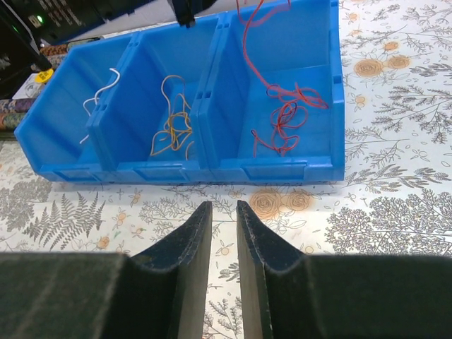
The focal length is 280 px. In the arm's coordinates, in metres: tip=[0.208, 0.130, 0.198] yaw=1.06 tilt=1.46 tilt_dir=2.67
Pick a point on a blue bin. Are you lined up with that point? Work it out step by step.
Blue bin: pixel (294, 47)
Going straight down, the gripper lands at: (279, 281)
Gap right in the picture ≈ 0.063 m
Gap up in the picture ≈ 0.326 m
Picture right, in the arm's axes = (cos(yaw), sin(yaw)) = (cos(1.06), sin(1.06)) = (0.489, 0.872)
Picture up, in the arm's axes = (-sin(yaw), cos(yaw)) = (-0.872, 0.489)
Move = gap right · picture right + gap up · picture up = 0.063 · (0.489, 0.872) + 0.326 · (-0.872, 0.489) = (-0.253, 0.214) m
New position = tip + move = (0.208, 0.130) + (-0.253, 0.214) = (-0.045, 0.344) m
Length of the move = √((-0.253)² + 0.214²) = 0.331 m
Lined up (within 0.02 m)? 0.331 ≥ 0.02, so no
